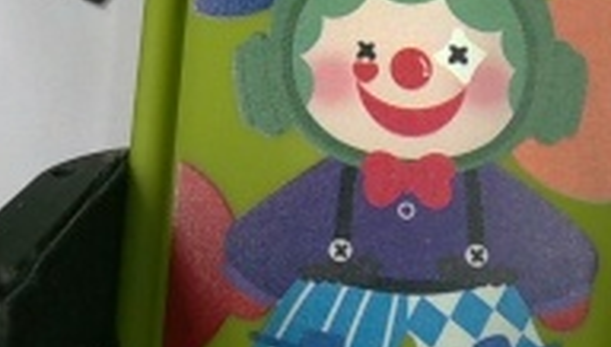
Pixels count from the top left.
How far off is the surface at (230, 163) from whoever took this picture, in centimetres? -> 8.5 cm from the camera.
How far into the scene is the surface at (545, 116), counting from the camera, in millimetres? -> About 83 mm.
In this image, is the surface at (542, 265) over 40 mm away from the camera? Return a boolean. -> true
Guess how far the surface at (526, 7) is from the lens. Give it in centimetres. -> Its depth is about 8.4 cm.
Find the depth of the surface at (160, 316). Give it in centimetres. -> Maybe 8.4 cm.
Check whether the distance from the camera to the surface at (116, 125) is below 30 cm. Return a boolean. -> true
